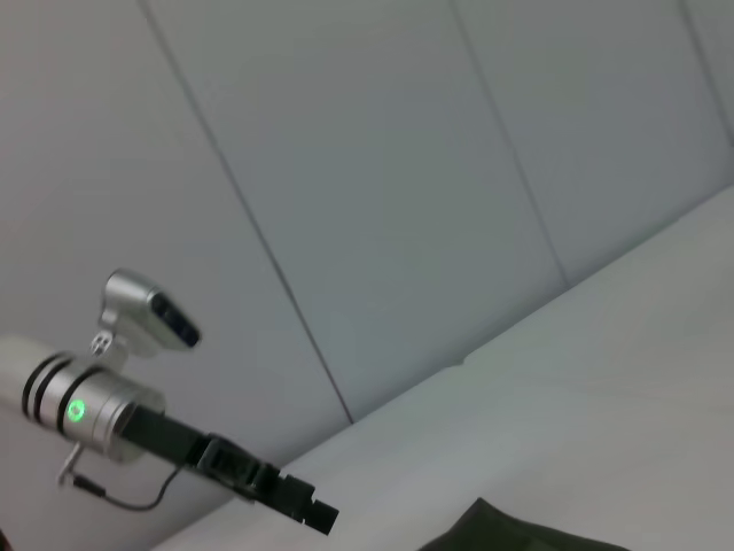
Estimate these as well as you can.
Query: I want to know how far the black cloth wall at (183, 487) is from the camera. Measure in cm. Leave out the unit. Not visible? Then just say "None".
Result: None
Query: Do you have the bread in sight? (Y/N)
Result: N
